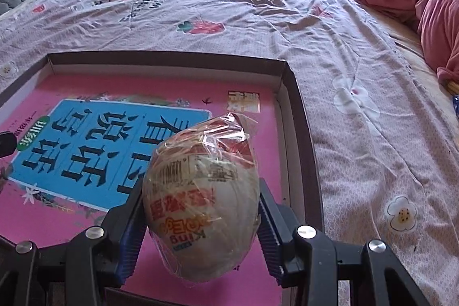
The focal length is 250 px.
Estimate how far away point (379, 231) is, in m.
0.136
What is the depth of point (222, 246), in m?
0.077
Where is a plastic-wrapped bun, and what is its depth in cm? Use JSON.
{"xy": [202, 198], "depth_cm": 8.1}
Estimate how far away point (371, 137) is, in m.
0.196
